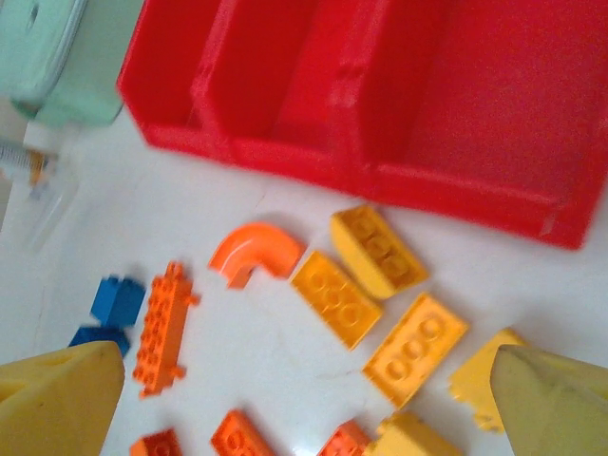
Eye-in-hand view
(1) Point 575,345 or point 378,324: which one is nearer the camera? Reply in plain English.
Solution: Looking at point 575,345 and point 378,324, what sits nearer the lens is point 575,345.
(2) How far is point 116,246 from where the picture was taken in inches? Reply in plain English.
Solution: In this image, the depth of point 116,246 is roughly 16.6 in.
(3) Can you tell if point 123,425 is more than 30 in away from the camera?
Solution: nope
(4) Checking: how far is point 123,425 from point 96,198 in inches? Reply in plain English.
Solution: In the real scene, point 123,425 and point 96,198 are separated by 10.5 in, point to point.
